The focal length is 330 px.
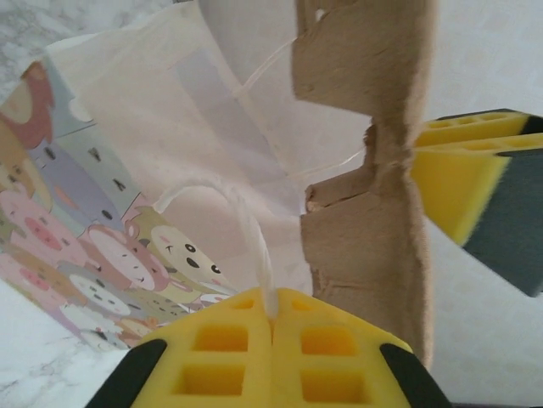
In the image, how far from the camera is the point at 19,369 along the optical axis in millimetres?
298

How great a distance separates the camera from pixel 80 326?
1.074ft

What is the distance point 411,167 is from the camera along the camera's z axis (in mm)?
127

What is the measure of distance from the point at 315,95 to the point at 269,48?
568 millimetres

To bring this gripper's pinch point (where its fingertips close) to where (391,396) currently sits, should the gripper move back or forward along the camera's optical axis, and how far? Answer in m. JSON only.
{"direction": "back", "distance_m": 0.045}

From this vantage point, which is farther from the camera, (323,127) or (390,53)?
(323,127)

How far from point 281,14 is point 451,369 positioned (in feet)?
2.454

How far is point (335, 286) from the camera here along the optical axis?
131 millimetres

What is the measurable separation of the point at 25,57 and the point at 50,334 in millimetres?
303

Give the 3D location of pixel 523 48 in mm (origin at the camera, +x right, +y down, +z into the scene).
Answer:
(350, -214, 457)

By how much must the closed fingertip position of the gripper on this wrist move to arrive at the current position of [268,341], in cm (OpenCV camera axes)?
(-0.1, -0.3, -3.0)

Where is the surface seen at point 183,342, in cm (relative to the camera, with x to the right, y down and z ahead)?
(-1.7, 2.7, 6.4)

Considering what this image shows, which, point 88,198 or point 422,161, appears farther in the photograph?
point 88,198

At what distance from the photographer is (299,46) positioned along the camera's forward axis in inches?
4.66

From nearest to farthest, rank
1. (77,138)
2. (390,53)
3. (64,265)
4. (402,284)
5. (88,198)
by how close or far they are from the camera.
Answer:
(390,53), (402,284), (77,138), (88,198), (64,265)

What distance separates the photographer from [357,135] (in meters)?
0.599

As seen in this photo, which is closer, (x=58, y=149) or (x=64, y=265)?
(x=58, y=149)

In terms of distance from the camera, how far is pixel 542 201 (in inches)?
4.25

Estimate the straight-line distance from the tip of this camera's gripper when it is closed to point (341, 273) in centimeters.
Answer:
4.3

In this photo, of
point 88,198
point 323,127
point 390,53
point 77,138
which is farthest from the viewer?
point 323,127

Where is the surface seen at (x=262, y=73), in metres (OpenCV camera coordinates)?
(-0.015, -0.253, 0.650)

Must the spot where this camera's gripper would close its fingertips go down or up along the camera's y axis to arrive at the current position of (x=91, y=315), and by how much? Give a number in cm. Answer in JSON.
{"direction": "down", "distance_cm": 7.3}

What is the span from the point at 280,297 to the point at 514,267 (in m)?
0.092

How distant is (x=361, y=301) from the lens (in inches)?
4.95

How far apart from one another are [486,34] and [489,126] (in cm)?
43.3

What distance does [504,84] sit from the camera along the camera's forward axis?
0.478m

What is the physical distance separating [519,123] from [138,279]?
0.230 m
